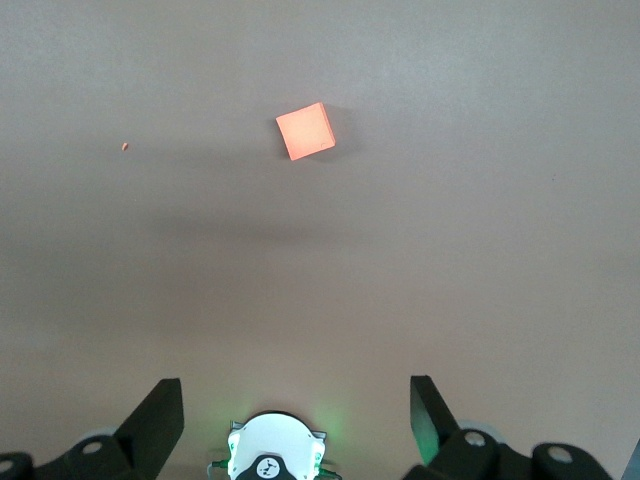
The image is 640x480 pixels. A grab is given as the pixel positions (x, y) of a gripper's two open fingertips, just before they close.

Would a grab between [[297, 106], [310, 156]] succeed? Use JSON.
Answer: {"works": true}

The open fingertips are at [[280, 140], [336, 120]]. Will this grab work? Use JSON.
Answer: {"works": true}

